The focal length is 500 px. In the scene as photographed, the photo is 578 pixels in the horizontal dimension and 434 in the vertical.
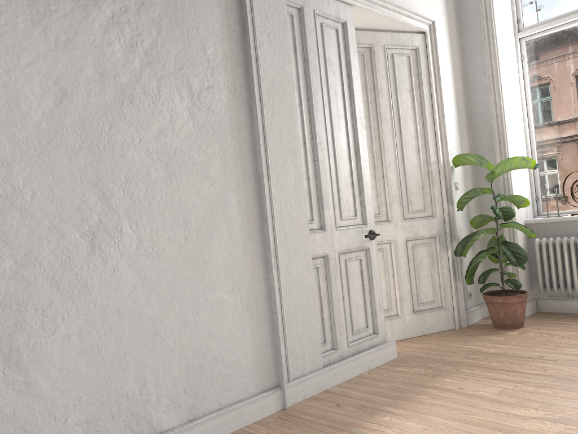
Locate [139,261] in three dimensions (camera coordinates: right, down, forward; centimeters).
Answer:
(-76, 20, 254)

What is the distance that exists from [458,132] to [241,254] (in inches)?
120

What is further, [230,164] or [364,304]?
[364,304]

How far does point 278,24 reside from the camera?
132 inches

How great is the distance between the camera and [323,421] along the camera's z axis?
284 cm

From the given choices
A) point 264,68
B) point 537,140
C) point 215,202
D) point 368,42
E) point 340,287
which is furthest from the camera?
point 537,140

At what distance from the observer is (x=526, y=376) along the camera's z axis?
324cm

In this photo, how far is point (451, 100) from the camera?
498 cm

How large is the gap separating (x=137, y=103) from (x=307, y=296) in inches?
64.2

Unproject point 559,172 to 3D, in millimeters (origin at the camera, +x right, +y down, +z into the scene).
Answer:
(2757, -496, 5110)

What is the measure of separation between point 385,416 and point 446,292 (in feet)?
7.02

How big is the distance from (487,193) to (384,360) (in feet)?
6.23

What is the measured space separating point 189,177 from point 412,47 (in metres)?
2.90

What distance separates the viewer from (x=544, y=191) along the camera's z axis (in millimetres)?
5067

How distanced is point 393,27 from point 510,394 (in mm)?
3238

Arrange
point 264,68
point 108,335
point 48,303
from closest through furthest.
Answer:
point 48,303 < point 108,335 < point 264,68

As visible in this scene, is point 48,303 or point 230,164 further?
point 230,164

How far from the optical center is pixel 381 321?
395cm

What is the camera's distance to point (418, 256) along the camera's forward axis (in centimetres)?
463

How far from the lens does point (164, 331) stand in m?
2.60

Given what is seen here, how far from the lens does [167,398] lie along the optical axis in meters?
2.59

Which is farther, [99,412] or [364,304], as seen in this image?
[364,304]

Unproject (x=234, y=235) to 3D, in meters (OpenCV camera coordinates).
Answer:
(-0.32, 0.08, 2.97)
